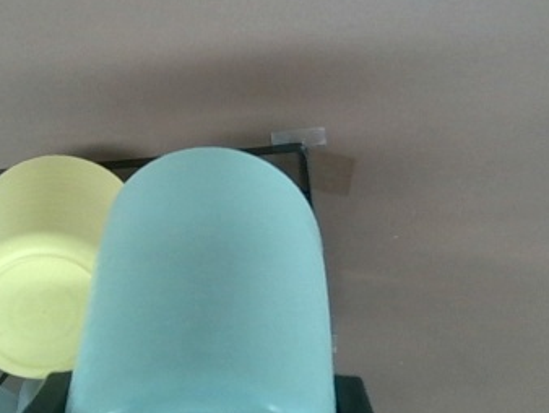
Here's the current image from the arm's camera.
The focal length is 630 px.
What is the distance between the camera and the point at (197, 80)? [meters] 0.344 meters.
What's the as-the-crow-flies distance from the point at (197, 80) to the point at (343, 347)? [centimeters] 18.5 centimeters.
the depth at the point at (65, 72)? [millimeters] 346 millimeters.
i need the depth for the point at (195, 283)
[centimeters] 14.2 centimeters.
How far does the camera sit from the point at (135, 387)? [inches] 4.7 inches.
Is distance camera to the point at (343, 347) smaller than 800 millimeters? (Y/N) Y.
